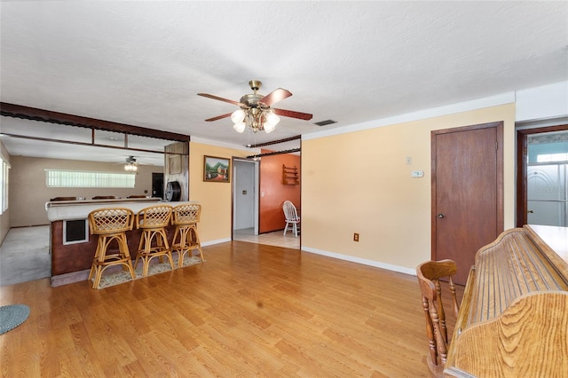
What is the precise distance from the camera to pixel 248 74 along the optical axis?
2.20 m

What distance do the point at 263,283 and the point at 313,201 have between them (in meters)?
1.96

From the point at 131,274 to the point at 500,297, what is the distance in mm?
3702

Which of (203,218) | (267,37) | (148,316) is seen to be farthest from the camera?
(203,218)

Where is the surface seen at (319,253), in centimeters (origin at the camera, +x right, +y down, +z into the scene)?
(66, 121, 440)

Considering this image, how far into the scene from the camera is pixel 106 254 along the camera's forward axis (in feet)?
10.7

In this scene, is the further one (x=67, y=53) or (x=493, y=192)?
(x=493, y=192)

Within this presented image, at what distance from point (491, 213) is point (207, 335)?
11.0 ft

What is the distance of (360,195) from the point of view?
12.7 ft

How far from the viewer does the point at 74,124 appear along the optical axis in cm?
345

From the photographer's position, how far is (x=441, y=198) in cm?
313

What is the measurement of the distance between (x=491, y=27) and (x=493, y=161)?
1797 mm

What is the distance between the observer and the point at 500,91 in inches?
104

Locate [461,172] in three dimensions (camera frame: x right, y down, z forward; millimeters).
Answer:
(2265, -209, 2988)

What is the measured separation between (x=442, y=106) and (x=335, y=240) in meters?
2.55

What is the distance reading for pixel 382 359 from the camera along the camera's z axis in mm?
1694

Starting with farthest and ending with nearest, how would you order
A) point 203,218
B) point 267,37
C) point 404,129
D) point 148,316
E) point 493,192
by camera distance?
point 203,218 → point 404,129 → point 493,192 → point 148,316 → point 267,37

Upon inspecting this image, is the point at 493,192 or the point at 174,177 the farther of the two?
the point at 174,177

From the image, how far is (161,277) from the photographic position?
3.24 metres

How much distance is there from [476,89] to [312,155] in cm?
253

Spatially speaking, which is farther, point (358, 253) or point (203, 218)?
point (203, 218)

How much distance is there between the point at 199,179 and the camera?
4887 millimetres

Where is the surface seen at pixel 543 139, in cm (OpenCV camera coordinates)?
(352, -67, 319)
